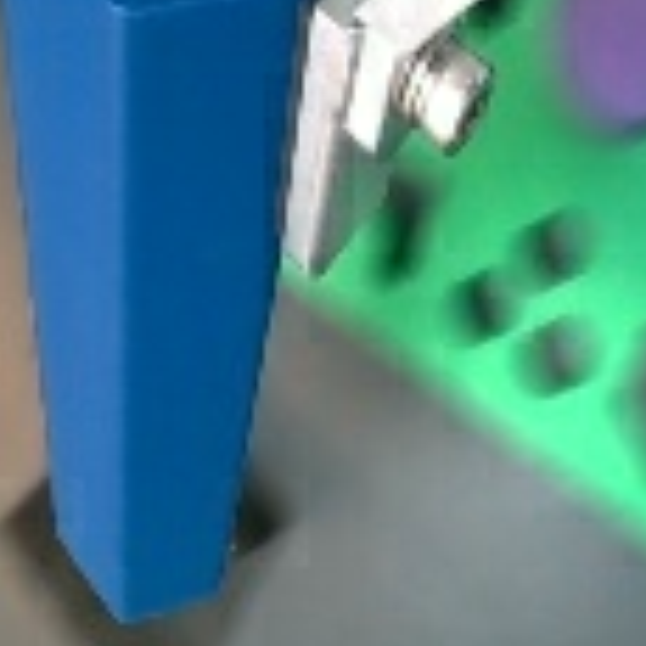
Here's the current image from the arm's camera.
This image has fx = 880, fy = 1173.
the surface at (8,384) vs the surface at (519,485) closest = surface at (519,485)
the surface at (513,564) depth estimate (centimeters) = 42
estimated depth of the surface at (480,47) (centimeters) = 37
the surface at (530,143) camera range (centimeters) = 37
